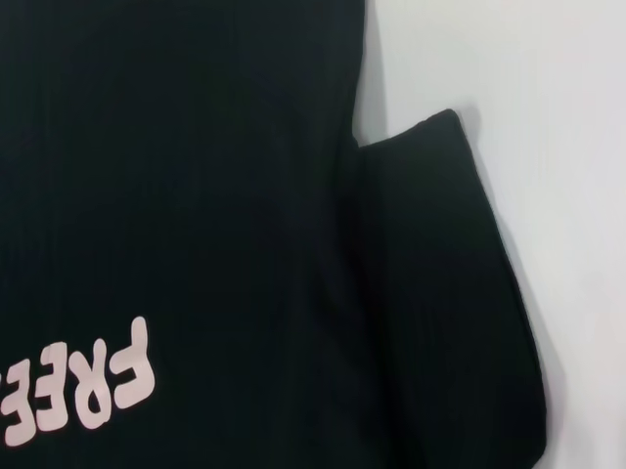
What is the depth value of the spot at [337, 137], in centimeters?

27.5 cm, roughly.

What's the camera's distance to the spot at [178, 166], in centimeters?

It's roughly 34.9 cm from the lens.

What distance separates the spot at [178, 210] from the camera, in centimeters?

I'd estimate 34.2 cm.

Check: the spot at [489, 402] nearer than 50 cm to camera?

yes

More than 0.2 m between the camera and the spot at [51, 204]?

yes

